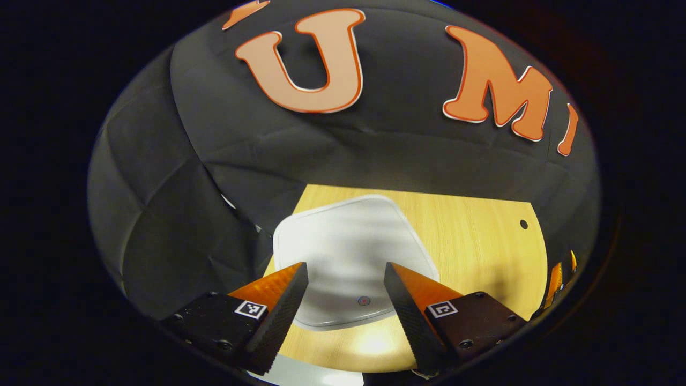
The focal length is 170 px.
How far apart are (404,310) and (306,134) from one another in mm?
458

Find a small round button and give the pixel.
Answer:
[364,300]

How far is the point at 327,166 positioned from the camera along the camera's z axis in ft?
1.784

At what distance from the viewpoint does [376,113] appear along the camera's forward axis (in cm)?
35.0

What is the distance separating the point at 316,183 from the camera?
64.1cm

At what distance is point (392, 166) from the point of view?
489mm

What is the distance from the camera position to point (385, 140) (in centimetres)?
41.4

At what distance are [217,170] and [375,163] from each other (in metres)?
0.617

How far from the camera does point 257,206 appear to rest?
69.0 centimetres

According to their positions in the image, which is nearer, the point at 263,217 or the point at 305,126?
the point at 305,126

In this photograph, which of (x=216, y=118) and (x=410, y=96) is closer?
(x=410, y=96)

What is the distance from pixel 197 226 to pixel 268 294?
67.9 centimetres

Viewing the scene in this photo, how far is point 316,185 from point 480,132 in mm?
583

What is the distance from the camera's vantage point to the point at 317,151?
1.558ft

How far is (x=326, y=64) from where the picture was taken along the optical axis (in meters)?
0.230

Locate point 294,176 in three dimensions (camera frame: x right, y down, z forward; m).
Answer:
(-0.172, -0.073, 0.600)

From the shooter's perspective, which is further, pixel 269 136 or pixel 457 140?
pixel 269 136

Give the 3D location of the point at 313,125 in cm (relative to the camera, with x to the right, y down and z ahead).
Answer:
(-7.3, -20.2, 40.7)
